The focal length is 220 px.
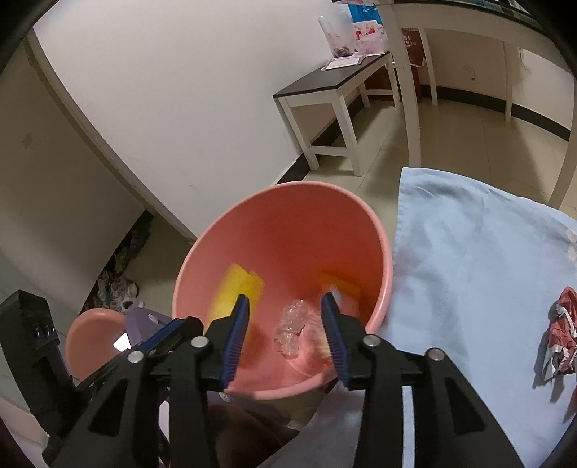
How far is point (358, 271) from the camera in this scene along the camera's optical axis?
0.281 meters

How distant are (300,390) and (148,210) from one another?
77.53 inches

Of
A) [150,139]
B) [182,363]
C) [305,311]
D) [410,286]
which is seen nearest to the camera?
[182,363]

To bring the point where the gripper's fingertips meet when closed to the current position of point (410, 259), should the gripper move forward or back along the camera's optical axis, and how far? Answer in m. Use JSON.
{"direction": "forward", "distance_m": 0.042}

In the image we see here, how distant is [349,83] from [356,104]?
0.778 meters

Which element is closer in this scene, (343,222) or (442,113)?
(343,222)

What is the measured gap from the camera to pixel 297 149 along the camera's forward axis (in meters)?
1.026

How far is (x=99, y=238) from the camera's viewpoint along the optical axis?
4.436 ft

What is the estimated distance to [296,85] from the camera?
0.797 metres

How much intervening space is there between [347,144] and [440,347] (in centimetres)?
88.3

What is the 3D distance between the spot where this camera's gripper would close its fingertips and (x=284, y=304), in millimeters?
266

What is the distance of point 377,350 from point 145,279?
1486mm

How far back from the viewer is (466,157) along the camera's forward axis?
779 millimetres

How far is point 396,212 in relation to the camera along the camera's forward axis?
0.781m

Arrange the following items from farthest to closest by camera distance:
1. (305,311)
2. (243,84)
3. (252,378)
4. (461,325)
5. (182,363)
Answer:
(243,84)
(305,311)
(252,378)
(461,325)
(182,363)

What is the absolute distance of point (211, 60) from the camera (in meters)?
0.553

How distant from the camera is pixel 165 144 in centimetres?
57.0

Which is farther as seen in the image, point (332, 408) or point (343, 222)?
point (343, 222)

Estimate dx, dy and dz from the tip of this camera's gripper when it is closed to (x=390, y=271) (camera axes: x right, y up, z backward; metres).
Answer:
(0.071, 0.018, -0.015)

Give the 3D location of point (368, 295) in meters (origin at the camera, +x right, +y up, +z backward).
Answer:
(0.117, -0.074, -0.300)

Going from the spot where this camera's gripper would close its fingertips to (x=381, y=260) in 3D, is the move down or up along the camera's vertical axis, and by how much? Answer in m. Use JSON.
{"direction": "up", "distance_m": 0.024}

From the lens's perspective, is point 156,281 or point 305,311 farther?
point 156,281

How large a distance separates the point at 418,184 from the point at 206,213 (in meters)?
0.714

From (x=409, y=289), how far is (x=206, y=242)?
0.228 metres

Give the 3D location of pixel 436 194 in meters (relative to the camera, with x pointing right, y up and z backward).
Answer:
(0.157, 0.052, -0.191)

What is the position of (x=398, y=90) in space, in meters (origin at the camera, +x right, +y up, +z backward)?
(0.774, 1.074, -1.123)

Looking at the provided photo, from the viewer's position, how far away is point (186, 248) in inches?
46.08
